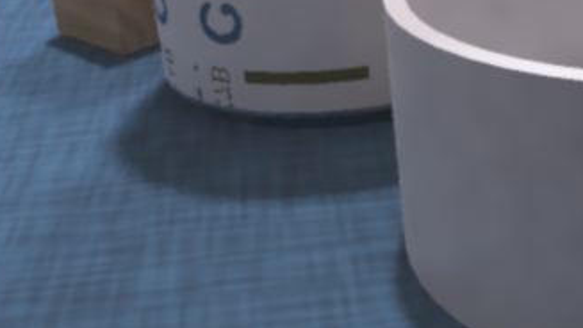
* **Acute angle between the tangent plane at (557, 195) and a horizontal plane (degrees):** 90 degrees
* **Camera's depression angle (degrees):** 25 degrees
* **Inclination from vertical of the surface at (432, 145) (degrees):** 0 degrees
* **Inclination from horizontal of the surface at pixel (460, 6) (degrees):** 90 degrees
